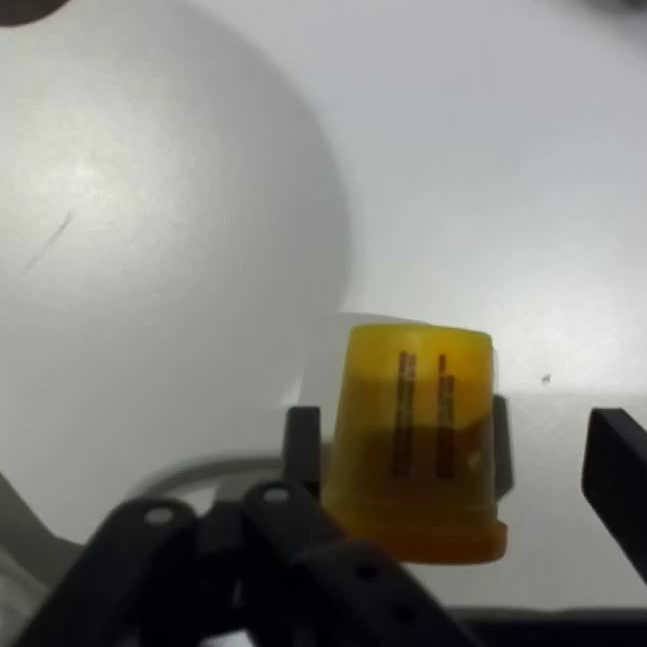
check: width of the yellow tub at (x=416, y=434) < 5.7 cm?
=> yes
What is the true length of the yellow tub at (x=416, y=434), not its size in pixels? Measure in cm. Answer in a sentence.
=> At its longest, the yellow tub at (x=416, y=434) measures roughly 5.6 cm.
Depth to the yellow tub at (x=416, y=434), please. Measure in cm. Answer in a sentence.
=> The picture puts the yellow tub at (x=416, y=434) at a depth of 16.8 cm.
